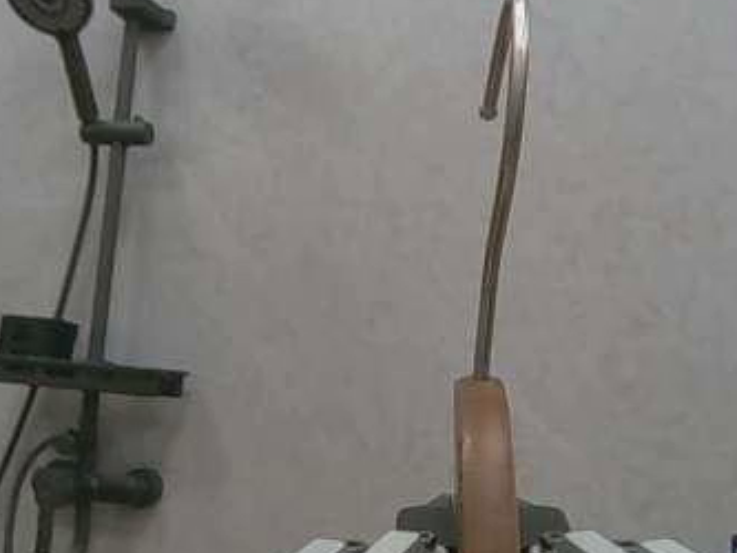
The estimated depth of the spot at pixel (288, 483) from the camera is 126 cm.
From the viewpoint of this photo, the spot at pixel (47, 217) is 143 cm away.
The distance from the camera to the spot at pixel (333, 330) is 127 cm.
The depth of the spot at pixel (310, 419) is 126 cm.
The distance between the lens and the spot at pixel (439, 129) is 126 cm.
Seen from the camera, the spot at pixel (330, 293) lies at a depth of 128 cm.
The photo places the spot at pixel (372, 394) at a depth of 124 cm.
